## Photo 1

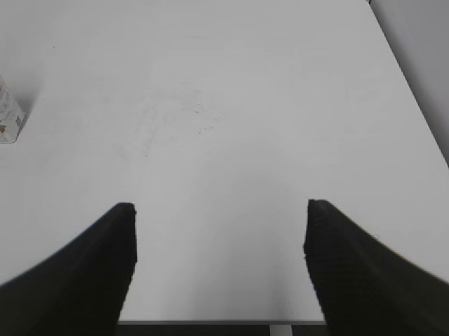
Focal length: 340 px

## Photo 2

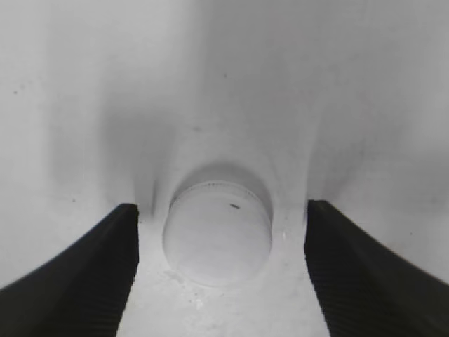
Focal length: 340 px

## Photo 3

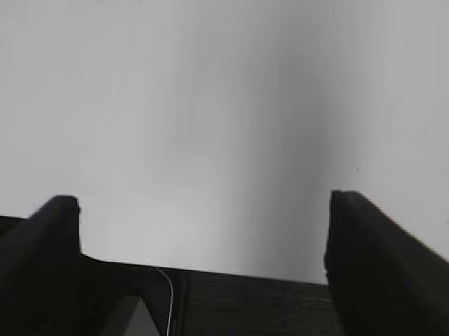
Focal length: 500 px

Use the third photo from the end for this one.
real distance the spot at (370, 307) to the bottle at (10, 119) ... 18.4 in
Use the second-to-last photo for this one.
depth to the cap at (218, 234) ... 4.9 in
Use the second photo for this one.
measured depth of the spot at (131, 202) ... 4.8 in
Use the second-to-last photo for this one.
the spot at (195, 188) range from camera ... 4.7 in
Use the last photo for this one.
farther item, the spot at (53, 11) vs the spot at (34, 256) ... The spot at (53, 11)
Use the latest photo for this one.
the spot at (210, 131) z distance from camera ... 13.7 in
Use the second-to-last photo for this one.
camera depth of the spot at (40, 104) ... 4.4 in
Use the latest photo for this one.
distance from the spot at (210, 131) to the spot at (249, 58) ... 2.3 in
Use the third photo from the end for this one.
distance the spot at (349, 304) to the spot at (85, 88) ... 19.3 in
